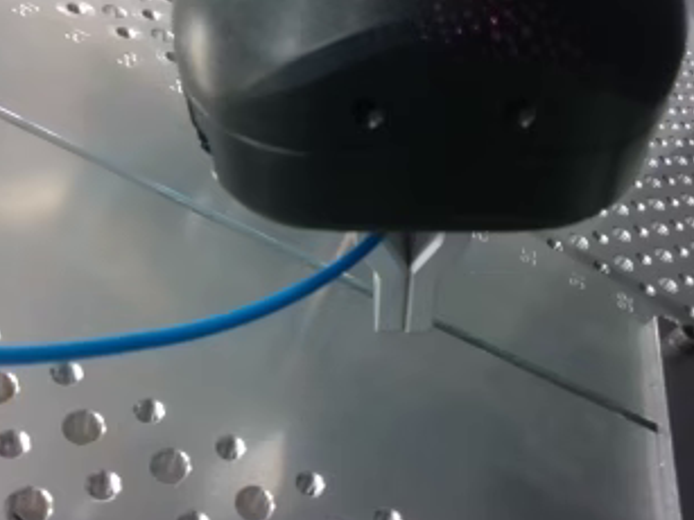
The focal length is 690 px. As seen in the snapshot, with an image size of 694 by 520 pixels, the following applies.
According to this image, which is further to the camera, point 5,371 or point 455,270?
point 455,270

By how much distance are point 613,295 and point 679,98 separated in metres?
0.239

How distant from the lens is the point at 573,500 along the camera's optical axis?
18.0cm

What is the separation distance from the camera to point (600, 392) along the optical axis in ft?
0.704

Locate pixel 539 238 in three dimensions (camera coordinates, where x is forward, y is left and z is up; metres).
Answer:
(0.263, -0.074, 0.008)

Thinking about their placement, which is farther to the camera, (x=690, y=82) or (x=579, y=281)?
(x=690, y=82)

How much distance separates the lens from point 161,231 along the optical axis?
0.194 m

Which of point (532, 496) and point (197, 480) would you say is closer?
point (197, 480)

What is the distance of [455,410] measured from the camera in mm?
187

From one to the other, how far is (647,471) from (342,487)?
9.7 cm

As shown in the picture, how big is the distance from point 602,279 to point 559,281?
2.3 cm

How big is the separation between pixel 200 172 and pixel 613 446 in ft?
0.494

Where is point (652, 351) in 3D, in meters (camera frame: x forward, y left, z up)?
(0.236, -0.105, -0.032)

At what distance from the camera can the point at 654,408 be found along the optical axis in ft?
0.714

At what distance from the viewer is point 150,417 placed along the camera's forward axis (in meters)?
0.153

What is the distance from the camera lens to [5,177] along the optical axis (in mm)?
188

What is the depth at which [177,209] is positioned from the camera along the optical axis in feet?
0.666
